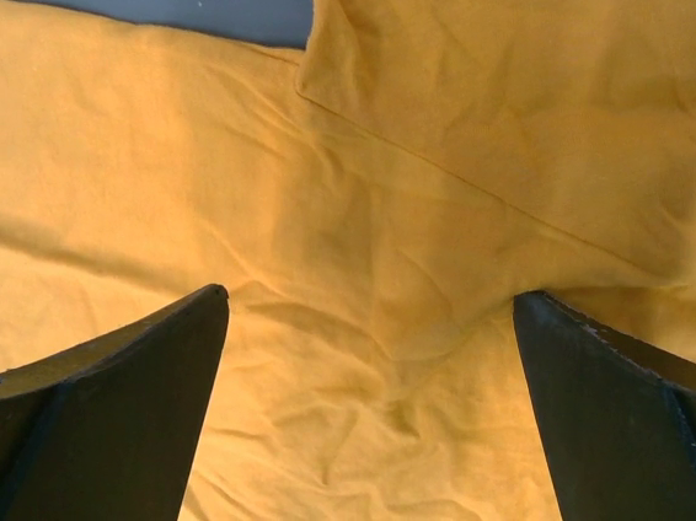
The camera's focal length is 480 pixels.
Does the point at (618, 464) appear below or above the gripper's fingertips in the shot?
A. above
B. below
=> B. below
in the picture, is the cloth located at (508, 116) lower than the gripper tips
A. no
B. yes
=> A. no
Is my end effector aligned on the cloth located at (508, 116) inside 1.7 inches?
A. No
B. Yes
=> A. No
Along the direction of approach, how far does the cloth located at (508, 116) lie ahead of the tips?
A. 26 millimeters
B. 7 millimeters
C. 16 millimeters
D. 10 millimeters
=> A. 26 millimeters
